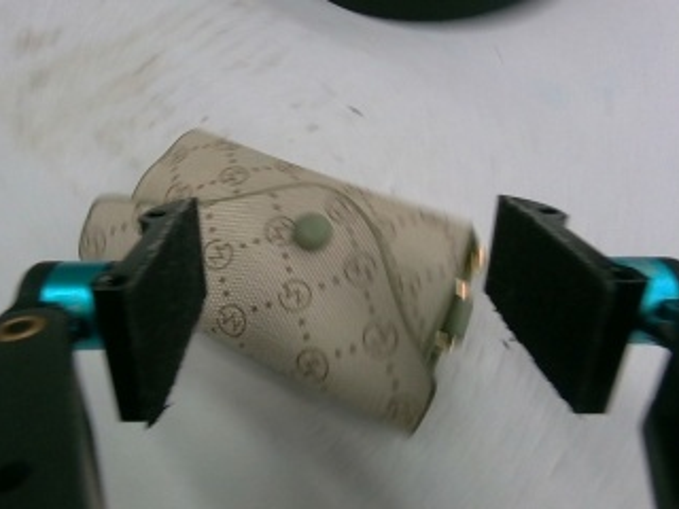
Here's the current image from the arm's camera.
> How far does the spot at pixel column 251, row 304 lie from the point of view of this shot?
0.104 m
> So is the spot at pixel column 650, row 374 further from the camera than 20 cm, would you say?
no
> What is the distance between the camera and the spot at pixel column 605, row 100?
0.194 m
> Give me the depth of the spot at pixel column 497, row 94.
0.196 m
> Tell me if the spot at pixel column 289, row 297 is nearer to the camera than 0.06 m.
no
